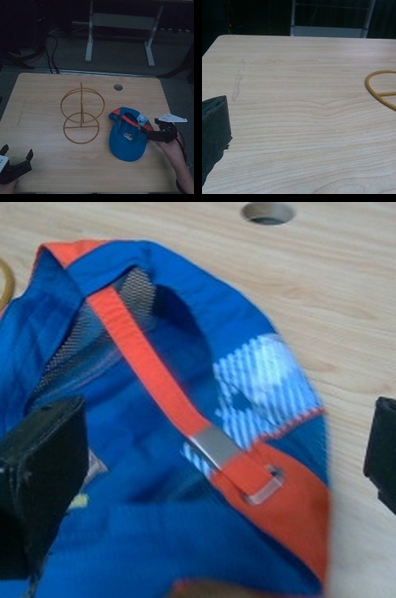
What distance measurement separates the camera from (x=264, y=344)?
0.568 ft

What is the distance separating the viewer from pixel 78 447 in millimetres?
90

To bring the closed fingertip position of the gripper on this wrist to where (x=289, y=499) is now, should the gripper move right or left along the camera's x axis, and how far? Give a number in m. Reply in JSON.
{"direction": "right", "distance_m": 0.030}

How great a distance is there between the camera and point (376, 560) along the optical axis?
5.89 inches

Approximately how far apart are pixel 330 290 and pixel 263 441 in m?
0.152

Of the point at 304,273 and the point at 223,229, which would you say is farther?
the point at 223,229

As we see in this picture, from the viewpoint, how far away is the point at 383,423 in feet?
0.298

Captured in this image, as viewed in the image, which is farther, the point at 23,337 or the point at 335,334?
the point at 335,334

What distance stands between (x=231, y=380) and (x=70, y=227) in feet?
0.827

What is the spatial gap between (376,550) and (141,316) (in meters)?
0.171

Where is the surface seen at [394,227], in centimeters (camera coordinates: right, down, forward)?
(16.8, -14.7, 30.8)

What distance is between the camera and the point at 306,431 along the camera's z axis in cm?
16.4

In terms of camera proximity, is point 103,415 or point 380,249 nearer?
point 103,415

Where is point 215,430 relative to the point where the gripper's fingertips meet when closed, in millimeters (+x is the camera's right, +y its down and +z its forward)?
(2, 6, 55)

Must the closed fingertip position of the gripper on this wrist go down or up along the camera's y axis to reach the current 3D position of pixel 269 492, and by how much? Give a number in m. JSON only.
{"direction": "down", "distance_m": 0.030}

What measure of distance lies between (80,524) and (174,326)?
0.406ft

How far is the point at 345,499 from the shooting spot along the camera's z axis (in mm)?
166

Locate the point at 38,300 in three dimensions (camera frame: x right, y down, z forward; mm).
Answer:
(-86, -54, 191)

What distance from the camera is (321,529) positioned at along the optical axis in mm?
143

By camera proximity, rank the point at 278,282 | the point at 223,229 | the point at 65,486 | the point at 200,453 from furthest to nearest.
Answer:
the point at 223,229 → the point at 278,282 → the point at 200,453 → the point at 65,486

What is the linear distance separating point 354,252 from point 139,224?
0.187m

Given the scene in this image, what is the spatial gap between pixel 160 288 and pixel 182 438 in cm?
8.8

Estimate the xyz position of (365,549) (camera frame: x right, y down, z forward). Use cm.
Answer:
(7.1, 6.3, 15.2)

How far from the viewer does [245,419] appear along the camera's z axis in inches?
6.65

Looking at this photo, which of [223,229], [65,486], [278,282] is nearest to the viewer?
[65,486]

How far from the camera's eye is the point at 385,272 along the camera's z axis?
0.886 ft

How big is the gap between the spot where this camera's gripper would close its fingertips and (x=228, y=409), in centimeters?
6.1
